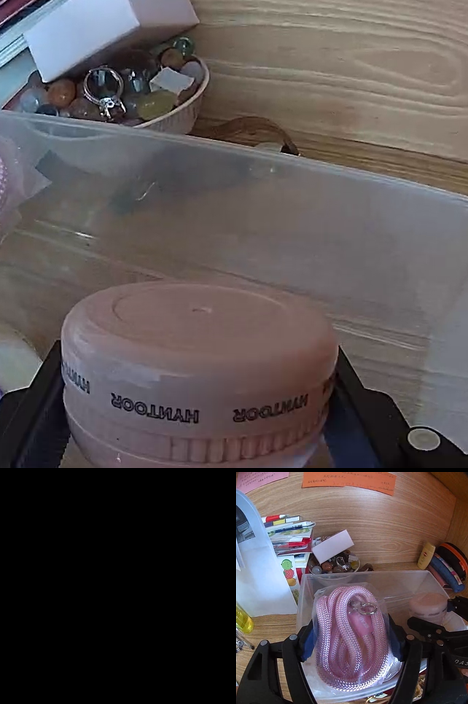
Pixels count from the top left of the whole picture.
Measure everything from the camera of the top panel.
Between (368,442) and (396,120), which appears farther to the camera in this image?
(396,120)

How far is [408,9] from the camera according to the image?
0.22 meters

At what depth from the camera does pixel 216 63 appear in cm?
27.4

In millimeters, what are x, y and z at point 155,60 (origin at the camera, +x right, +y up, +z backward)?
(-43, 97, -236)

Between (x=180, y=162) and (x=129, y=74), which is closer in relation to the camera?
(x=180, y=162)

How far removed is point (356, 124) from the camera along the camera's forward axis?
0.28 m

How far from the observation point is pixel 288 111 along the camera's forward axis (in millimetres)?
284

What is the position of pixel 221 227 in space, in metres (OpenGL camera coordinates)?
(-0.005, 0.003, -0.191)

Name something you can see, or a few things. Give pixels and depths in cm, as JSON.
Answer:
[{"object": "pink round container", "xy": [195, 373], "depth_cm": 7.3}]

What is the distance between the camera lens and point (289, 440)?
8.0 cm

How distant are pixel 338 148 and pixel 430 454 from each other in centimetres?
23.1

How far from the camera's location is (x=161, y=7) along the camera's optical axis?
0.703ft

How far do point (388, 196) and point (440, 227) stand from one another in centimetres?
2.2

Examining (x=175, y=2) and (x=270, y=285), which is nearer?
(x=270, y=285)

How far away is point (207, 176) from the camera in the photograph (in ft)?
0.56

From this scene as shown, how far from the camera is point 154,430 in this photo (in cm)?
7.3

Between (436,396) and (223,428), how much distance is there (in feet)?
0.42

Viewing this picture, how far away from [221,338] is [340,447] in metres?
0.04
